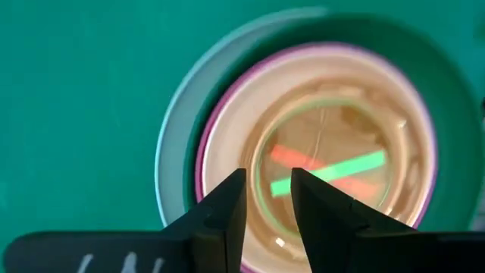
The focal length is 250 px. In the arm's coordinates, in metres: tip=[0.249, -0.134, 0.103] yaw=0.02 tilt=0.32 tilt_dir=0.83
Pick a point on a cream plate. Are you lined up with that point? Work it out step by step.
Cream plate: pixel (226, 144)
Going straight down, the gripper lands at: (236, 153)
Error right in the picture ~ -0.007 m
Error up in the picture ~ 0.006 m
Picture right, in the arm's axes = (cos(yaw), sin(yaw)) = (cos(0.02), sin(0.02)) = (1.000, 0.020)
Picture up, in the arm's axes = (-sin(yaw), cos(yaw)) = (-0.020, 1.000)
Move = error right * picture right + error up * picture up = -0.007 * (1.000, 0.020) + 0.006 * (-0.020, 1.000) = (-0.007, 0.006) m
Goal = tip + move = (0.249, -0.134) + (-0.007, 0.006) = (0.242, -0.128) m
Distance to move = sqrt((-0.007)**2 + 0.006**2) = 0.009 m
Lined up (within 0.02 m)? 0.009 < 0.02, so yes
